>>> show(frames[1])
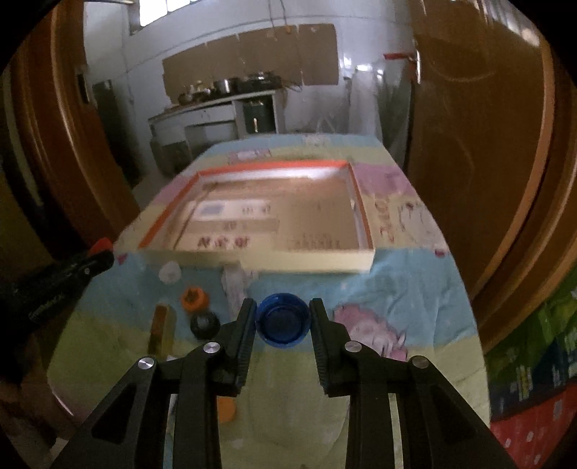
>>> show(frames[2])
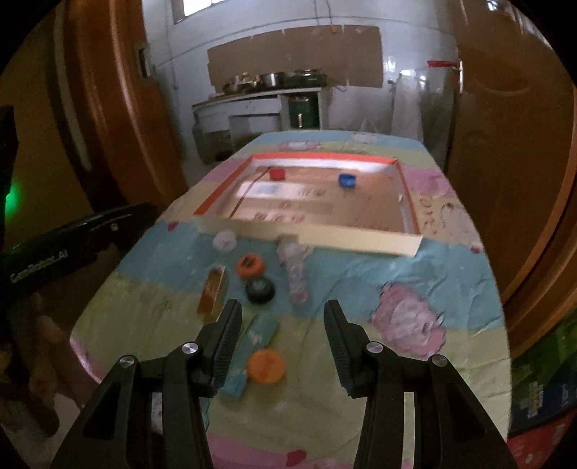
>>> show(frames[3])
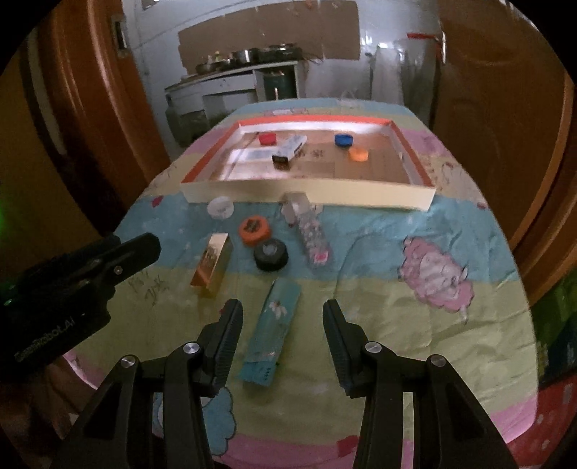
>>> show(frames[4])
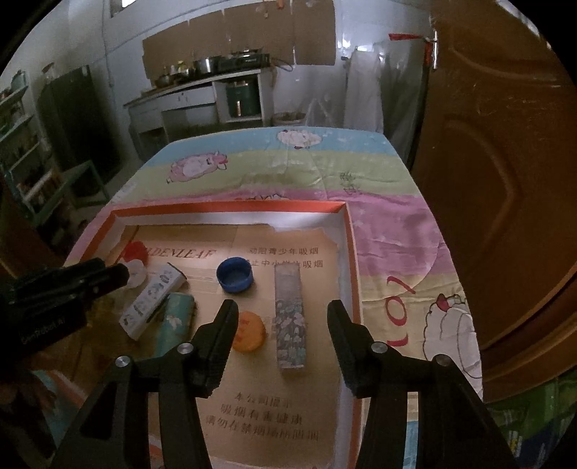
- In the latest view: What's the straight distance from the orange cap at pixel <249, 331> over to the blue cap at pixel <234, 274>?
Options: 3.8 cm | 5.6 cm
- 5.6 cm
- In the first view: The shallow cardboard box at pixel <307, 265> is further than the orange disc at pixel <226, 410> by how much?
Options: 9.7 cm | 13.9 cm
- 9.7 cm
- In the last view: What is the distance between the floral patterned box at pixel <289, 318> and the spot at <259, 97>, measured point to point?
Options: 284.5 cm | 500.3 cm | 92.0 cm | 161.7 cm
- 161.7 cm
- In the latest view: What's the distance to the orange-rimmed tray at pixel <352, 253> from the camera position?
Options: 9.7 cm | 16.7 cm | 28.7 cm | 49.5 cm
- 16.7 cm
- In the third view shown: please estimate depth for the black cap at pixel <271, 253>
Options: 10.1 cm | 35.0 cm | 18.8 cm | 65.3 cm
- 18.8 cm
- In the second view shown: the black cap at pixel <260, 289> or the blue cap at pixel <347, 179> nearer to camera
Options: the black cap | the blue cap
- the black cap
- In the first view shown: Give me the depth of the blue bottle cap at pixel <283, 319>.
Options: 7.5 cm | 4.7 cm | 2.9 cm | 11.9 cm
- 11.9 cm
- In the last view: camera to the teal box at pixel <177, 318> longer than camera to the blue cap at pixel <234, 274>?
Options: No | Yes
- No
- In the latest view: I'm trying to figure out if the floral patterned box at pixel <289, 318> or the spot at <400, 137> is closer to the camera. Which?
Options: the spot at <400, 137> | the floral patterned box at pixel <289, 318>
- the floral patterned box at pixel <289, 318>
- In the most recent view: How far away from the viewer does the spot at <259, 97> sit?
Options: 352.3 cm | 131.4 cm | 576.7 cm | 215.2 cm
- 131.4 cm
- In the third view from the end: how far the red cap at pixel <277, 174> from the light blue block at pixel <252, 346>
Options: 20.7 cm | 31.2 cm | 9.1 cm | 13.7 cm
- 31.2 cm
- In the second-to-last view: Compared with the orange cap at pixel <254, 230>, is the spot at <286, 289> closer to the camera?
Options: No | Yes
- Yes
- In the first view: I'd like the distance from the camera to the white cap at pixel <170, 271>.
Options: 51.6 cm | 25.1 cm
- 25.1 cm
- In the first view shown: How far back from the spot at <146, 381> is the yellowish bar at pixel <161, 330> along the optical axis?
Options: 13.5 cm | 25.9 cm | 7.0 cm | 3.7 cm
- 13.5 cm
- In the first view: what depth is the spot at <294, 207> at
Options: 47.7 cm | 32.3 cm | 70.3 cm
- 32.3 cm
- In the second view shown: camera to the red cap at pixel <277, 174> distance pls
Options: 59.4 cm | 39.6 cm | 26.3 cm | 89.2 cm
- 39.6 cm
